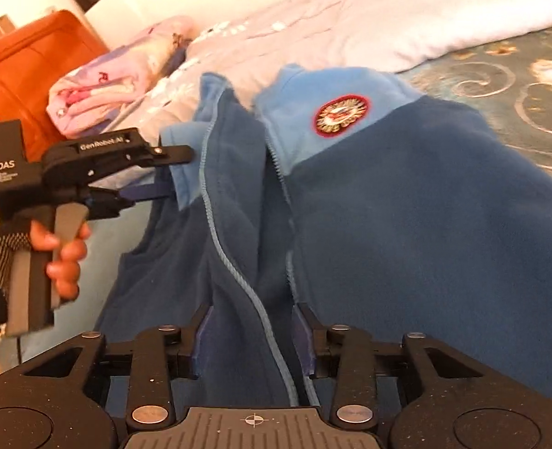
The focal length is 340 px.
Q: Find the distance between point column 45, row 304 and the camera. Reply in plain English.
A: The distance from the camera to point column 45, row 304 is 22.8 cm.
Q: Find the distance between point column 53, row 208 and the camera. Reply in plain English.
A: The distance from the camera to point column 53, row 208 is 25.4 cm.
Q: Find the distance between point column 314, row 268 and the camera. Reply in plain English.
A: The distance from the camera to point column 314, row 268 is 19.9 cm.
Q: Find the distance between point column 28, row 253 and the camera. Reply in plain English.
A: The distance from the camera to point column 28, row 253 is 23.1 cm.
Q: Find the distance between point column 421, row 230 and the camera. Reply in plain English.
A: The distance from the camera to point column 421, row 230 is 17.8 cm.
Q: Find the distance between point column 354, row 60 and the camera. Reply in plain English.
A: The distance from the camera to point column 354, row 60 is 38.1 cm.
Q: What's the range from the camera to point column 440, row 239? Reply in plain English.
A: In this image, the depth of point column 440, row 239 is roughly 16.7 cm.
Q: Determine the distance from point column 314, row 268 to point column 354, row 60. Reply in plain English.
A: From point column 314, row 268 to point column 354, row 60 it is 29.9 cm.
